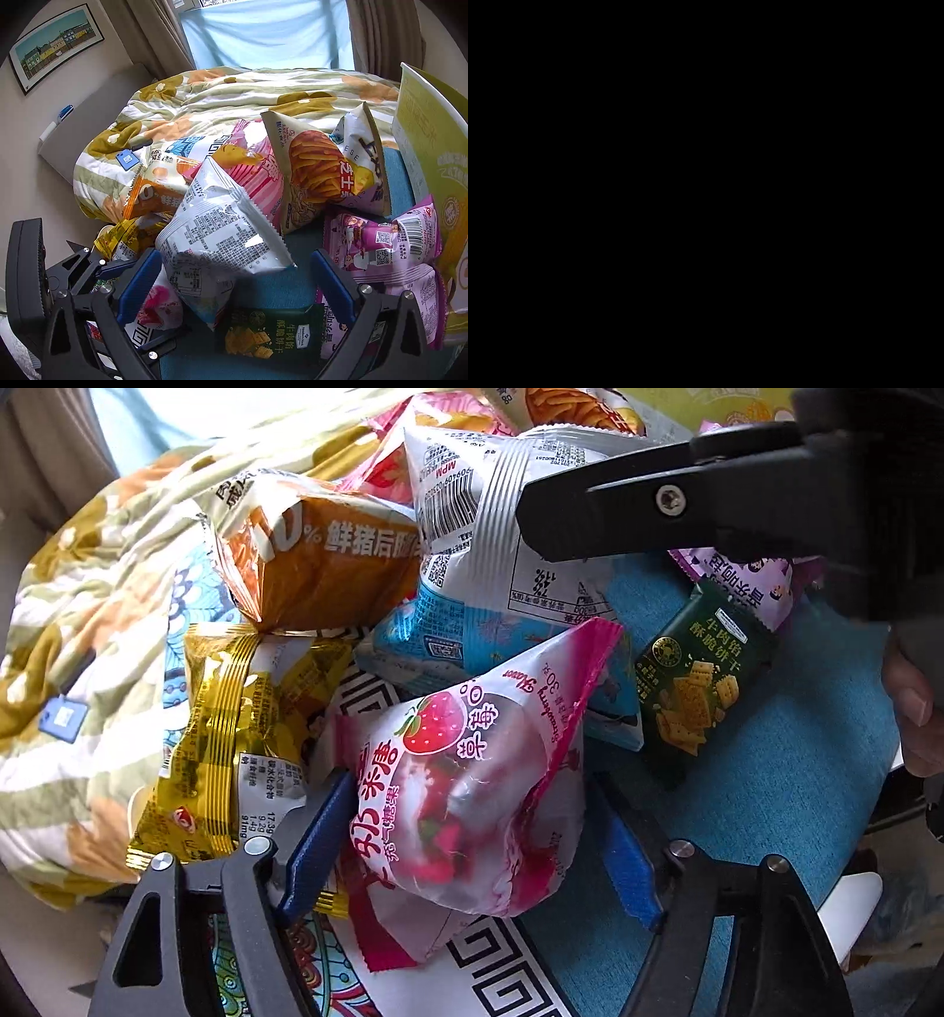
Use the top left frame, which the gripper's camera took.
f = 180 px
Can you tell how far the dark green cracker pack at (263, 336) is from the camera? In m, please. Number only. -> 0.112
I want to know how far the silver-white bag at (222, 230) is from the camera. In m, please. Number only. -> 0.100
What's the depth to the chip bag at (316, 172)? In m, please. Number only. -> 0.126
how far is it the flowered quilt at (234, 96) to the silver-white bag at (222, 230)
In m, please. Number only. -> 0.783
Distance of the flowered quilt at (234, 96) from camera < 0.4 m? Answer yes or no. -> No
